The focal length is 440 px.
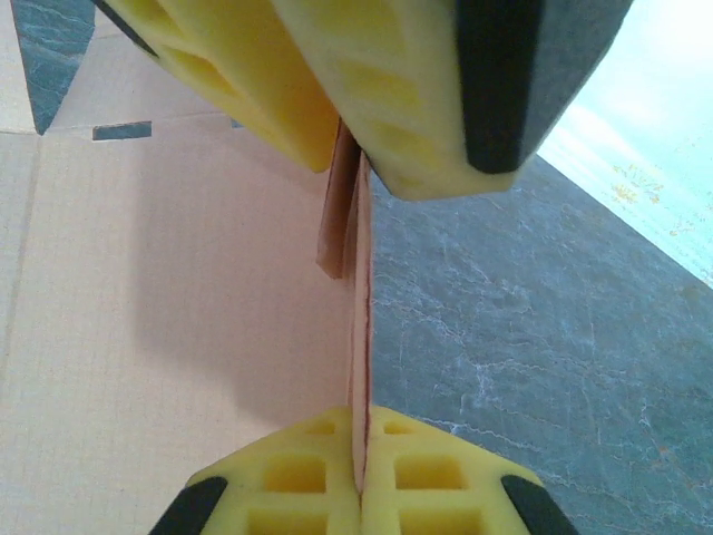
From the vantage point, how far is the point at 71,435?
0.444ft

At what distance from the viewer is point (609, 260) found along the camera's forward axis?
1.333 feet

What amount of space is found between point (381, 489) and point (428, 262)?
0.235 meters

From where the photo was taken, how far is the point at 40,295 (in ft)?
0.515

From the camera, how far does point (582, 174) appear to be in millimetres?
459

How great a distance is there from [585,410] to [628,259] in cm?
21.2

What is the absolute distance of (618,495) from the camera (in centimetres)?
25.4

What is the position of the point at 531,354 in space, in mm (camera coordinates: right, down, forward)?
(113, 60, 286)

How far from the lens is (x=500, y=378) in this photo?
0.262 m

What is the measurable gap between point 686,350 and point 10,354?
47.2 cm

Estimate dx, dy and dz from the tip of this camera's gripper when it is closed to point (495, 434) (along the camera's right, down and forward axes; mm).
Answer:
(73, 58, 145)

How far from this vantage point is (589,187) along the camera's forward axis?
464 millimetres

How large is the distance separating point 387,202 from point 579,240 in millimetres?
209

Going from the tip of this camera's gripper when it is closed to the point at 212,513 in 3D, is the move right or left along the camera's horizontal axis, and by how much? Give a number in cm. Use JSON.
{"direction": "left", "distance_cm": 2.0}

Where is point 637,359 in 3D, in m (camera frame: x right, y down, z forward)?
(0.217, 0.075, 0.338)

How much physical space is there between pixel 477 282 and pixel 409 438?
0.780 ft

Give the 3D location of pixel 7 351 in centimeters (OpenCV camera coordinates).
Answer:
(-12.1, 3.0, 14.7)

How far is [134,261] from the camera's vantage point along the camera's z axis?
16.6 centimetres

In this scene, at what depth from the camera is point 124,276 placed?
163mm

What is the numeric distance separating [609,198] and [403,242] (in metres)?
0.300

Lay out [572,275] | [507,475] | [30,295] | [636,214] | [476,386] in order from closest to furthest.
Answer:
[507,475] → [30,295] → [476,386] → [572,275] → [636,214]

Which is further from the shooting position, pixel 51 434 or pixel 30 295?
pixel 30 295

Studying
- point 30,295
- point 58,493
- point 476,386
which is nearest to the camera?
point 58,493

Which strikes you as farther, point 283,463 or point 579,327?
point 579,327

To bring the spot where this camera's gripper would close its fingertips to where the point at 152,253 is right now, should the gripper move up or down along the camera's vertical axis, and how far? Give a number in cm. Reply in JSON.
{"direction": "up", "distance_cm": 3.9}

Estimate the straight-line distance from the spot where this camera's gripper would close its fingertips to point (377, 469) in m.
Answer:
0.028
